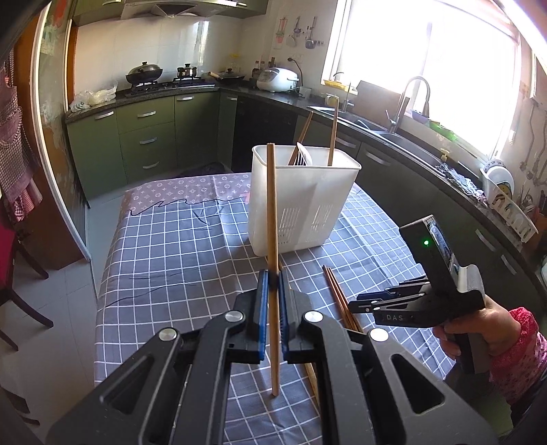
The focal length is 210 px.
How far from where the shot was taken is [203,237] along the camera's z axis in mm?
342

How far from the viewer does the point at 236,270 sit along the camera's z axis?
0.304 m

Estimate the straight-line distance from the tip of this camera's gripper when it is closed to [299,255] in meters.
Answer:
0.221

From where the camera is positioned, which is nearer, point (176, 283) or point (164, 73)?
point (176, 283)

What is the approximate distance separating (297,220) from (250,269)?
0.100 meters

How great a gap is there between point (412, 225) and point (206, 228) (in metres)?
0.314

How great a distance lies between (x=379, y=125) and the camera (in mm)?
1123

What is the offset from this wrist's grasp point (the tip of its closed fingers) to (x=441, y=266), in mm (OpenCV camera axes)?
(161, 5, 18)

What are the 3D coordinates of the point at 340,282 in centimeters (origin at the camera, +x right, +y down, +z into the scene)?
(10.9, 9.2, 31.3)

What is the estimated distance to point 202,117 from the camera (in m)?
1.551

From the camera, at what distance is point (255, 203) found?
0.907ft

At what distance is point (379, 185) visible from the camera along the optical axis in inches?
33.52

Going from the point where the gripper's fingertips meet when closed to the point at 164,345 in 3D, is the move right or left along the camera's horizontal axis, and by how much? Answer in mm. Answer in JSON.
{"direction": "left", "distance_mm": 38}

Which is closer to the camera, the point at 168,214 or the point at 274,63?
the point at 168,214

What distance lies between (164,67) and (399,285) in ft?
7.496

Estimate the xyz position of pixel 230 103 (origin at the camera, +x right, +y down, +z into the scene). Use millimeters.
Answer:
(-327, -954, 1449)

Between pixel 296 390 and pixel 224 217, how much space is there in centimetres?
30.8

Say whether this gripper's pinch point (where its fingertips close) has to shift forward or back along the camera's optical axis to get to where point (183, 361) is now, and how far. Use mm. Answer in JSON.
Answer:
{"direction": "back", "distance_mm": 67}

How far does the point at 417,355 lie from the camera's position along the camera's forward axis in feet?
0.708

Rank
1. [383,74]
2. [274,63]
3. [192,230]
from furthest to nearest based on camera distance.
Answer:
[274,63] > [383,74] > [192,230]

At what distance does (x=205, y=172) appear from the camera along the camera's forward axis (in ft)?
6.002

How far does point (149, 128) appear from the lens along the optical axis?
1293 millimetres

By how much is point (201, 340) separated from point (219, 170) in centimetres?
194.2

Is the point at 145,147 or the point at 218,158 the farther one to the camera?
the point at 218,158

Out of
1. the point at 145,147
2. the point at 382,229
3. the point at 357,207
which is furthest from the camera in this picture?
the point at 145,147

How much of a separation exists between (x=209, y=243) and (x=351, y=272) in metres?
0.241

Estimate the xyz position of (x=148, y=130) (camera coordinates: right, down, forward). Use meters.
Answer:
(-0.949, -0.720, 1.301)
